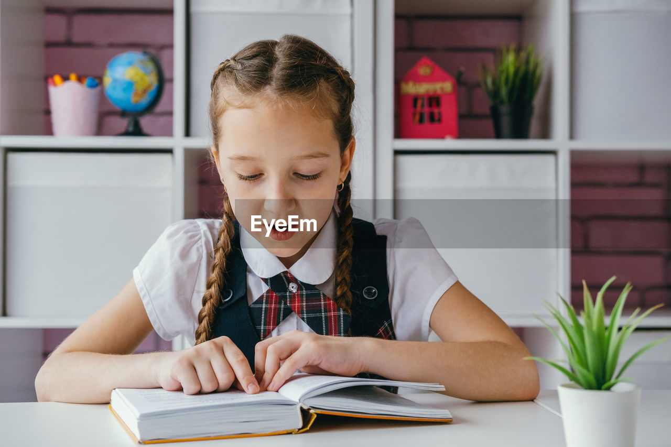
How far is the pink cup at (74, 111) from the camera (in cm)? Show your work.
Edge pixels: (74, 79), (74, 136)
True size ≈ 14.5 cm
Size in pixels = 136 − 79 = 57 px
Focal length ≈ 590 px
Depth = focal length × true size ÷ size in pixels = 590 × 14.5 ÷ 57 = 150.1 cm
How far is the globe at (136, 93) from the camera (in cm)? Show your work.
Edge pixels: (134, 51), (134, 136)
True size ≈ 21.7 cm
Size in pixels = 136 − 51 = 85 px
Depth = focal length × true size ÷ size in pixels = 590 × 21.7 ÷ 85 = 150.6 cm
